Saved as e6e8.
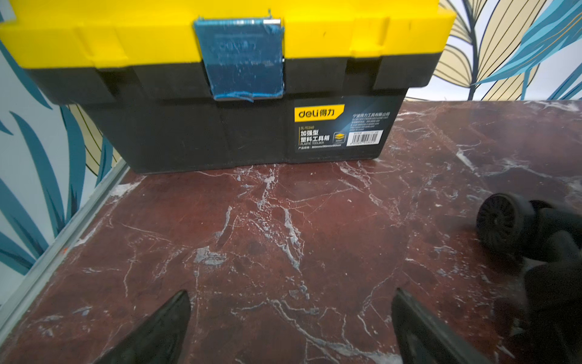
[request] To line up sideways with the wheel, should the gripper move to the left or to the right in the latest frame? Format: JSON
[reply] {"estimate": "right"}
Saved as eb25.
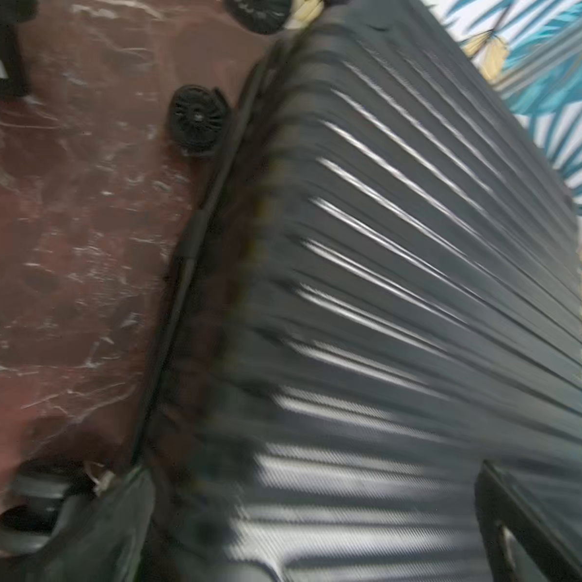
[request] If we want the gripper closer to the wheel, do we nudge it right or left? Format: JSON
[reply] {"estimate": "left"}
